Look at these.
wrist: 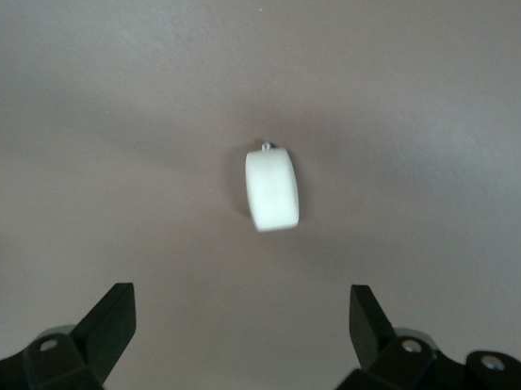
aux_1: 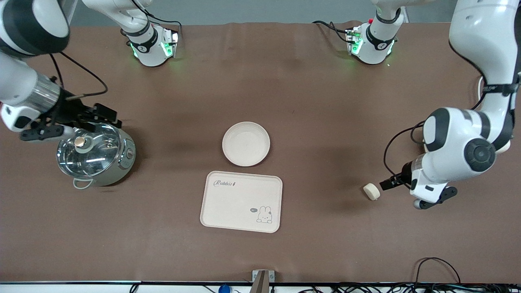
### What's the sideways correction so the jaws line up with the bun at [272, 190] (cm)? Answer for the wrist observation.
right: 1.6 cm

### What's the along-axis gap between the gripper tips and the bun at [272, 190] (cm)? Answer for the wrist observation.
10.8 cm

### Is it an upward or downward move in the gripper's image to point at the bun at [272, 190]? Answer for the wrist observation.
up

